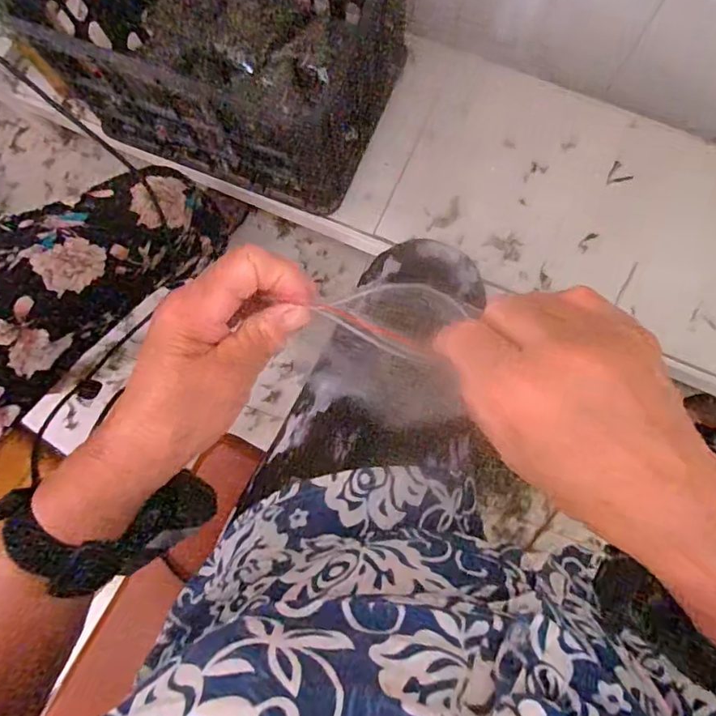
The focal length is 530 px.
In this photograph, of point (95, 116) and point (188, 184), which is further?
point (95, 116)

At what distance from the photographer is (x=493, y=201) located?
0.810m

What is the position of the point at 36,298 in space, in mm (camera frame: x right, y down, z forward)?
(-284, -55, 478)

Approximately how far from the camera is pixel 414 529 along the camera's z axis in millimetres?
395

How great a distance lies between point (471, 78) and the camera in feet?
2.855

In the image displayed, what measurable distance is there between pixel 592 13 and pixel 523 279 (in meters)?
0.462

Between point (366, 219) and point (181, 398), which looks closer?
point (181, 398)

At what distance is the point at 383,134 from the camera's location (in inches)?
33.86

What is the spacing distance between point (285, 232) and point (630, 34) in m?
0.674

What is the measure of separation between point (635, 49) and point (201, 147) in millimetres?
719

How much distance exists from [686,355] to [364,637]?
709 millimetres

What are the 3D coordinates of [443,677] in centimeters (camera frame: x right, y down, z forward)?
(3.8, 14.0, 25.0)

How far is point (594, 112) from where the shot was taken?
0.823m

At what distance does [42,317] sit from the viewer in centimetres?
48.4

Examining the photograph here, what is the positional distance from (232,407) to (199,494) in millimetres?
97

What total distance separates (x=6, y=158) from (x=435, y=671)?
1.242m

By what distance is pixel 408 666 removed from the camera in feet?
0.810

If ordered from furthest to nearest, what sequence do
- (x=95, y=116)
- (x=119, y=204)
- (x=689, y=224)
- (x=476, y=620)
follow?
(x=95, y=116)
(x=689, y=224)
(x=119, y=204)
(x=476, y=620)

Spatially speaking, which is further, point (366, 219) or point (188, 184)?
point (366, 219)

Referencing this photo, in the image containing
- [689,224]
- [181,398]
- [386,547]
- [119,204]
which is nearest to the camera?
[181,398]

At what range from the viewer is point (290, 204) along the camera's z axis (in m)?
0.842

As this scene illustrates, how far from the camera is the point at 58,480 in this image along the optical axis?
0.883 feet

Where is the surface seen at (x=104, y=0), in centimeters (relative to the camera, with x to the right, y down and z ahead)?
(-38.1, -53.9, 76.7)
